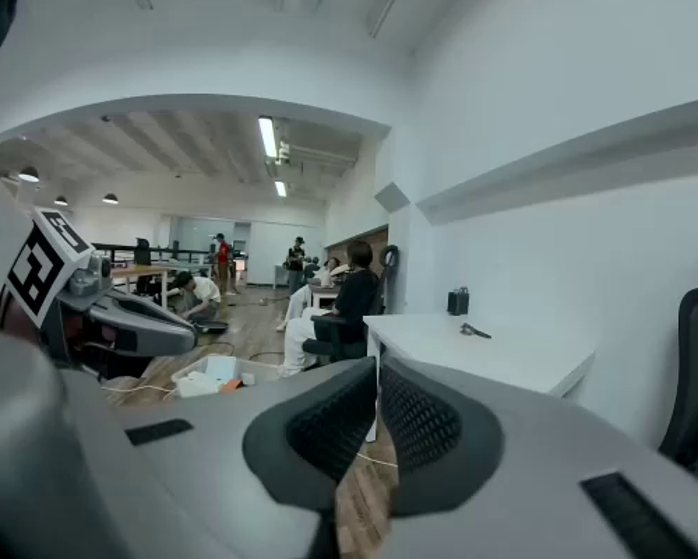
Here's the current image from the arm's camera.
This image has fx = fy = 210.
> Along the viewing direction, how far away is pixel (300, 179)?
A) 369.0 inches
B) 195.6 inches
B
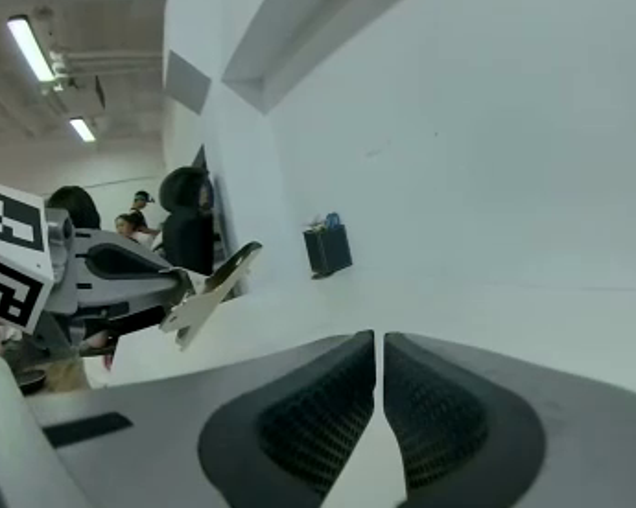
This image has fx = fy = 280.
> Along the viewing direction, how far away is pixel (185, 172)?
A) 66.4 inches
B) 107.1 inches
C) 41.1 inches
C
